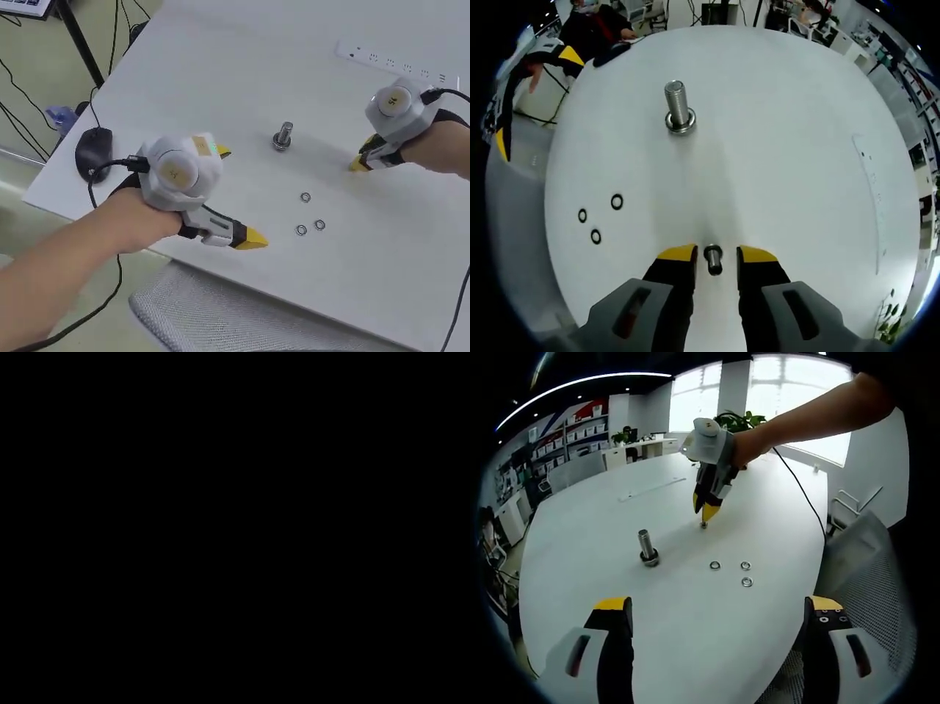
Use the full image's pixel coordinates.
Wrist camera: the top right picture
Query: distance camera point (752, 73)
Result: About 217 mm from the camera.
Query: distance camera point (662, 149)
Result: About 174 mm from the camera.
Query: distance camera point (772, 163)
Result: About 172 mm from the camera.
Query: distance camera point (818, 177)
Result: About 169 mm from the camera.
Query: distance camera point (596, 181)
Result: About 162 mm from the camera.
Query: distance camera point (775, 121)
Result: About 189 mm from the camera.
